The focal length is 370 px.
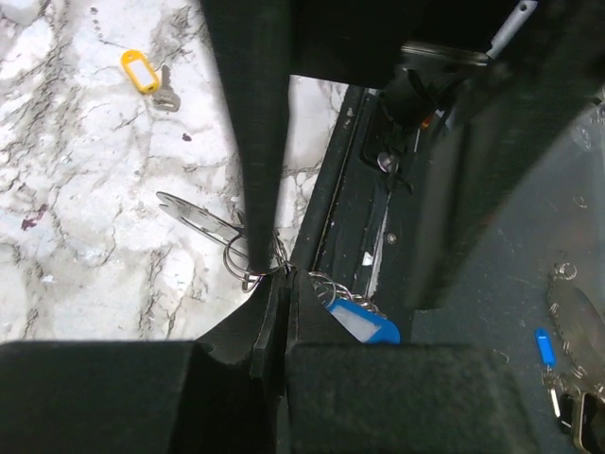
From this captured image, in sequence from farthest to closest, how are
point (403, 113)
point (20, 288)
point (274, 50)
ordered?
1. point (403, 113)
2. point (20, 288)
3. point (274, 50)

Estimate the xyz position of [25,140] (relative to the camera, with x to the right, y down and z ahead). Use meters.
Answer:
(-0.230, -0.075, 0.300)

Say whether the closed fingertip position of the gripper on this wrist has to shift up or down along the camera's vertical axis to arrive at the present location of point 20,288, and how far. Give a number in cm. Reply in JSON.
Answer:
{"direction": "down", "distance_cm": 2.3}

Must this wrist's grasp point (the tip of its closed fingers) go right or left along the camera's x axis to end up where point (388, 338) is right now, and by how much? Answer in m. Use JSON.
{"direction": "right", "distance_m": 0.040}

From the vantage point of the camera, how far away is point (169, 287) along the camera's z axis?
12.30 inches

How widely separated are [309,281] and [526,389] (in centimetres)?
45.1

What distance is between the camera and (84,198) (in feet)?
1.003

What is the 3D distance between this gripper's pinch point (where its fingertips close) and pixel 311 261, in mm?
234

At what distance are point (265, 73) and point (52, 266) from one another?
27.5cm

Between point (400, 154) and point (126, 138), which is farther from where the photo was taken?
point (400, 154)

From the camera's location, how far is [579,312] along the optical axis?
53.3 cm

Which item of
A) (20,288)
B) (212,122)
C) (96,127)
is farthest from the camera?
(212,122)

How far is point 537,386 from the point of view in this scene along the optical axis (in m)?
0.455

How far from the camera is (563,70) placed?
8.0 centimetres

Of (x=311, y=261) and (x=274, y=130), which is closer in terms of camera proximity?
(x=274, y=130)

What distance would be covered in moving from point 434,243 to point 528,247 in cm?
51.1

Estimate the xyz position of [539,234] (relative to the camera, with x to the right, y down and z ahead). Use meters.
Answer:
(0.352, 0.004, 0.554)

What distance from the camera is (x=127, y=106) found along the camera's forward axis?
34.6 centimetres

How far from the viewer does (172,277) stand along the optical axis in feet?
1.037

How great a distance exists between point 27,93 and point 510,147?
14.80 inches

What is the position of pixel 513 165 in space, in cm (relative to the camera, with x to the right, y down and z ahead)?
(5.3, -1.7, 9.3)

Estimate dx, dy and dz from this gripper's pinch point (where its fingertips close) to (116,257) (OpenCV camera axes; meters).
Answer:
(-0.148, 0.003, 0.153)

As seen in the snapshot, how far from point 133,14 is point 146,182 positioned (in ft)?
0.623

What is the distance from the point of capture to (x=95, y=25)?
1.175ft

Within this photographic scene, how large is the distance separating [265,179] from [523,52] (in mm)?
68

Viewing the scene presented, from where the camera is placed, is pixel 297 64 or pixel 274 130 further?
pixel 297 64

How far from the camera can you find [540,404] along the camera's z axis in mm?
447
